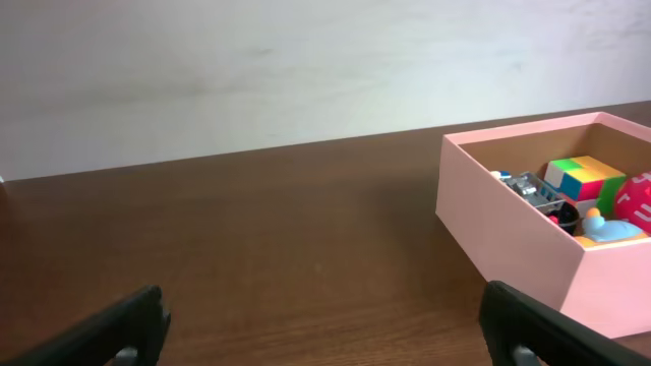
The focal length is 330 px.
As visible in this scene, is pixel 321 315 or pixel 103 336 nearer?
pixel 103 336

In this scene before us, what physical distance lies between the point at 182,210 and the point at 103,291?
0.146 meters

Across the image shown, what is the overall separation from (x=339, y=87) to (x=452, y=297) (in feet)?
1.346

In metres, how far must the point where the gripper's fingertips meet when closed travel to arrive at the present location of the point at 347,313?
0.214

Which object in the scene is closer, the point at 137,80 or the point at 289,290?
the point at 289,290

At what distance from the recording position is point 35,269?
38.3 cm

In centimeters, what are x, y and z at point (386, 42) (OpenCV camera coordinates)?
(10.0, -24.1, 55.9)

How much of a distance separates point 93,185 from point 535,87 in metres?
0.817

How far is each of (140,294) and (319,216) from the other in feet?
1.122

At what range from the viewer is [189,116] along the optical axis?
23.13 inches

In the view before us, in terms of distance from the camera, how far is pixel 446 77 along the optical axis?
596 mm

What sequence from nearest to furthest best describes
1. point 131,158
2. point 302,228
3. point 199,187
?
point 302,228
point 199,187
point 131,158

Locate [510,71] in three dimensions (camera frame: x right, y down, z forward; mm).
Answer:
(336, -206, 600)

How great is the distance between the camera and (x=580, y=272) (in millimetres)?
202

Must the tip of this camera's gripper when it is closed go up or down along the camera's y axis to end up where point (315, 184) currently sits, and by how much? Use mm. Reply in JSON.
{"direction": "up", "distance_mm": 33}

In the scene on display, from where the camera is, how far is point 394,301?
0.299 meters

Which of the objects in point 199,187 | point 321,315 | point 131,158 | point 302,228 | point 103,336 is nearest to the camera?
point 103,336

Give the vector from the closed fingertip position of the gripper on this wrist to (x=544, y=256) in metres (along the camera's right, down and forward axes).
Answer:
(0.152, 0.017, 0.132)

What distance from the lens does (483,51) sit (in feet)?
1.900

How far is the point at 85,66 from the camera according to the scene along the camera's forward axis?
1.755ft

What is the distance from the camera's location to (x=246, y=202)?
0.467m

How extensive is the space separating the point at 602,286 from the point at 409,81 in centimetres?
45.8

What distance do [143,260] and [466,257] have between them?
1.172 feet

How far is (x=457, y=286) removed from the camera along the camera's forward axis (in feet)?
1.010

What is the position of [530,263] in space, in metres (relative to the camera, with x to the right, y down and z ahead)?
(0.151, 0.059, 0.243)

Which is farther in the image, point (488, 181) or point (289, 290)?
point (289, 290)

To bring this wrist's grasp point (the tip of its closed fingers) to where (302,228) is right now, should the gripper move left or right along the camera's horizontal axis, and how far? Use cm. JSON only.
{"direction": "left", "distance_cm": 2.9}
